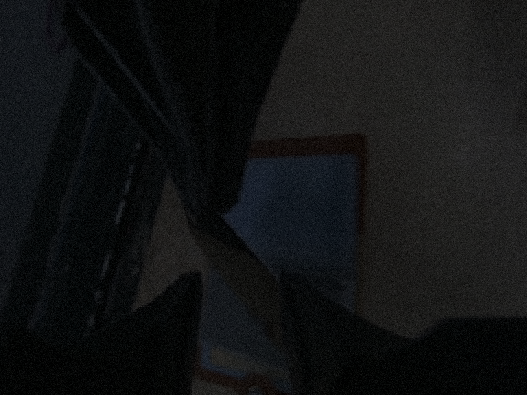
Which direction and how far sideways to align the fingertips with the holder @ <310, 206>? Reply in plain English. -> The left/right displacement of the holder @ <310, 206> relative to the tool tip is 0.040 m right.
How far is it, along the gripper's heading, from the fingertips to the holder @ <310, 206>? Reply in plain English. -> In the pointing direction, the distance still to close between the jaws and the holder @ <310, 206> is 0.059 m.
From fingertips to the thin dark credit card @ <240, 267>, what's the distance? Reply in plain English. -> The thin dark credit card @ <240, 267> lies roughly 0.026 m from the fingertips.
